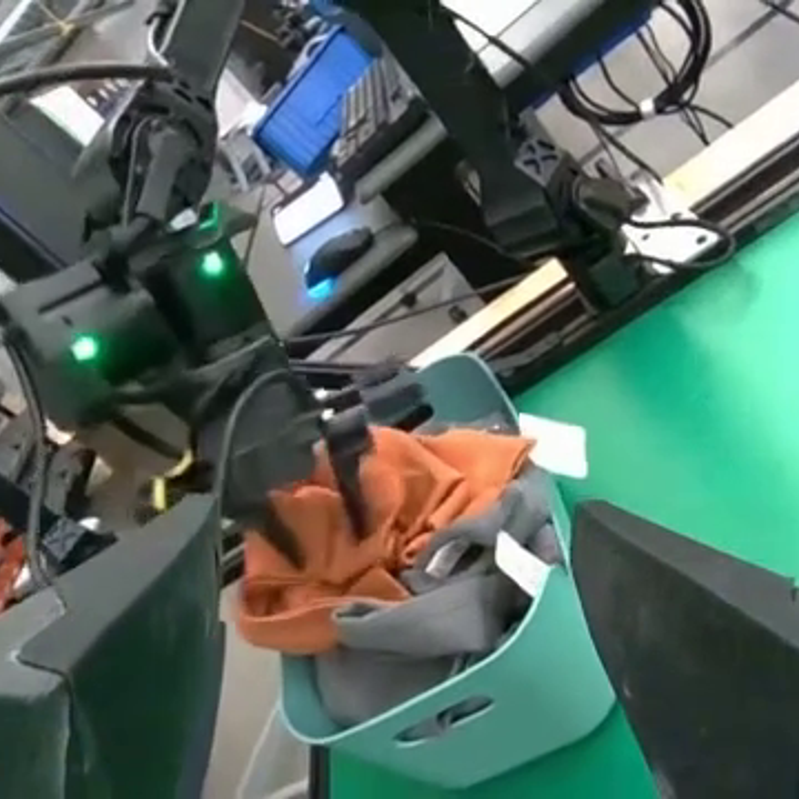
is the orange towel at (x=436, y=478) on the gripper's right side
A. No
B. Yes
B
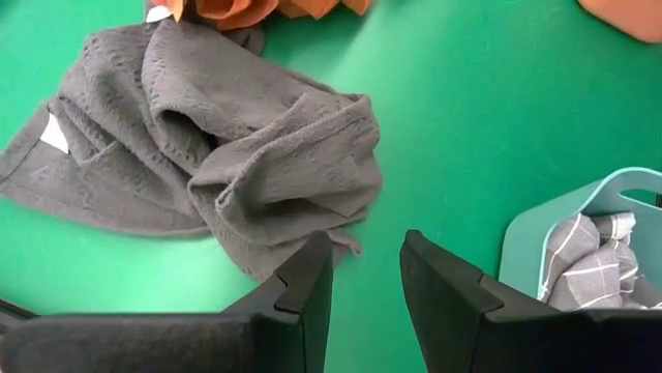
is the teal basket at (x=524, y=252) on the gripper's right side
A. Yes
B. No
A
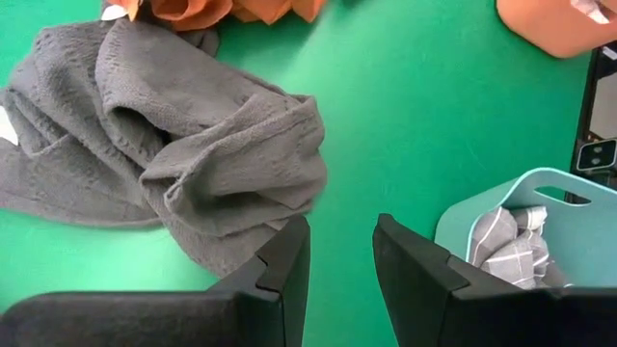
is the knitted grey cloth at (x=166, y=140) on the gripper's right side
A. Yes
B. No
B
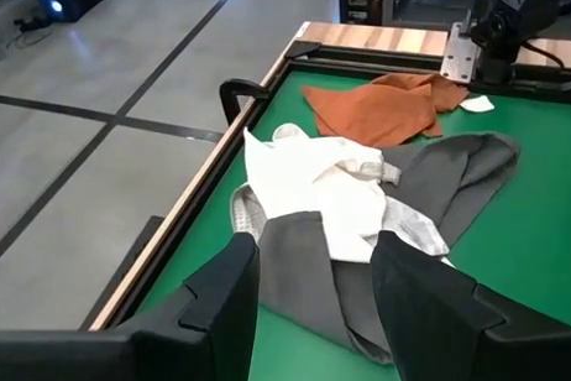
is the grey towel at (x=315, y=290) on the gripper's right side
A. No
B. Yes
B
